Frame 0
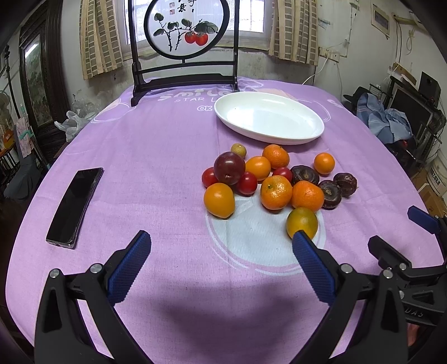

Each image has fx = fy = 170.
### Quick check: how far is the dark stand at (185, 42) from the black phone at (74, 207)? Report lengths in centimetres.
54.2

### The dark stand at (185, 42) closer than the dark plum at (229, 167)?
No.

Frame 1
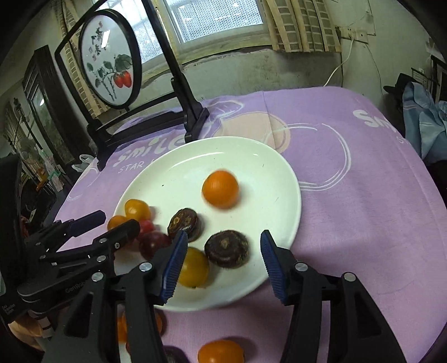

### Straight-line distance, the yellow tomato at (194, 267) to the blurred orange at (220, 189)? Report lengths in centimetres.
8.8

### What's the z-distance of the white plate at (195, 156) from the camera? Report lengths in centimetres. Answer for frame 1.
28.7

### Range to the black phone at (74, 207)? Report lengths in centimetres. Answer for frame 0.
20.2

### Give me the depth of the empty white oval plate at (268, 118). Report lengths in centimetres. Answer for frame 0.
38.2

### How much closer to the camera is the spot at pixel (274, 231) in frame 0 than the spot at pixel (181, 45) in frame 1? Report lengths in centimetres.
51.0

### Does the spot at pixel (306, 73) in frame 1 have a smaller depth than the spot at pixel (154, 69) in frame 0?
No.

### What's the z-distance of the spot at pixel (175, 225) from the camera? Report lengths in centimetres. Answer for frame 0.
20.0

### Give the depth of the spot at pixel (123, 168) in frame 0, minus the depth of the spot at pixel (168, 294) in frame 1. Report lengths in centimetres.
19.7

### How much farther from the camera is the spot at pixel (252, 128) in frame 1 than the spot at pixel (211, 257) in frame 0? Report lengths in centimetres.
12.9

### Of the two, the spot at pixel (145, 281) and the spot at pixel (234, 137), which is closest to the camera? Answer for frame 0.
spot at pixel (145, 281)

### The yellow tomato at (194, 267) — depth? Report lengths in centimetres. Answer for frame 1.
13.9

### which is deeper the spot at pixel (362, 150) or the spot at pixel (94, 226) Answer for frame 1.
spot at pixel (362, 150)

